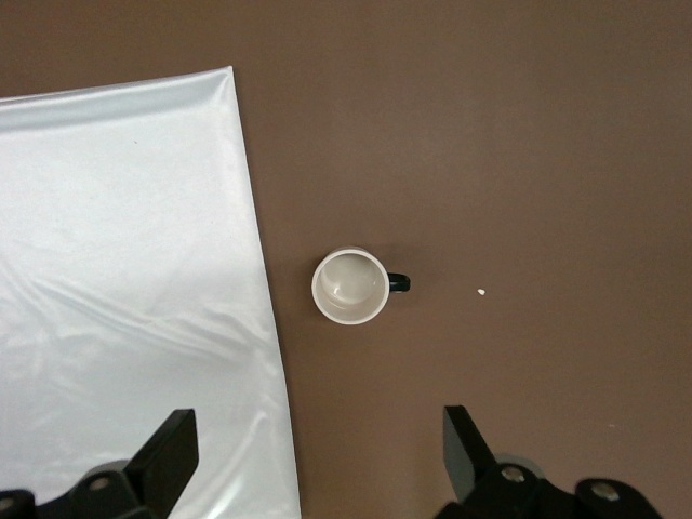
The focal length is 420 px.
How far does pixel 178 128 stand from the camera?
0.567 m

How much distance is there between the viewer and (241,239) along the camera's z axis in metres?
0.589

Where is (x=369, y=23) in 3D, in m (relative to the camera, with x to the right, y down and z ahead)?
(0.027, -0.316, 0.551)

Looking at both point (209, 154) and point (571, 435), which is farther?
point (571, 435)

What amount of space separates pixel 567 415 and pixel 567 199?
0.326 meters

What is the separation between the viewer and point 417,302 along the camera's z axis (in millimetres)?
604

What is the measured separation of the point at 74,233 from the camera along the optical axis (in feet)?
1.921

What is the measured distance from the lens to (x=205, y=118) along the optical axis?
1.853ft

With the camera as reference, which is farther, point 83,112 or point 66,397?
point 66,397

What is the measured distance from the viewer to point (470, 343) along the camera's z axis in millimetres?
613

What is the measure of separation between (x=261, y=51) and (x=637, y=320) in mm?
657

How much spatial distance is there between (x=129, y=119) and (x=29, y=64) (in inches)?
5.78

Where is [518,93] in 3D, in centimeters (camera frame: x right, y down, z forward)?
(23.1, -22.8, 56.4)

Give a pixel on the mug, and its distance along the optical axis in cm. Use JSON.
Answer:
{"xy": [351, 285], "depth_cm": 59.7}

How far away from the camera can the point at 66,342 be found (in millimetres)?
606

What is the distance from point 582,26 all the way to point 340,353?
0.556 meters

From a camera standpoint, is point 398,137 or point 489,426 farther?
point 489,426

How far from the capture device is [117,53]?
0.555 metres
